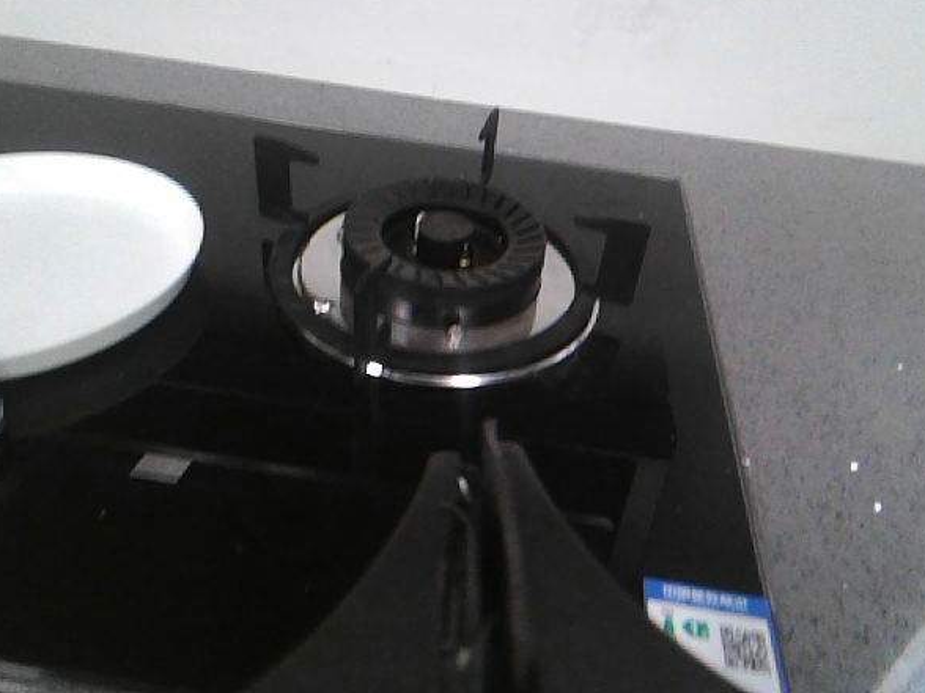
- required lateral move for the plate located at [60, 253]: left
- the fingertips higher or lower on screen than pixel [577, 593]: higher
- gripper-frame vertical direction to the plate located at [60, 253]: down
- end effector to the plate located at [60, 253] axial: 0.298 m
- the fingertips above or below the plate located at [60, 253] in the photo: below
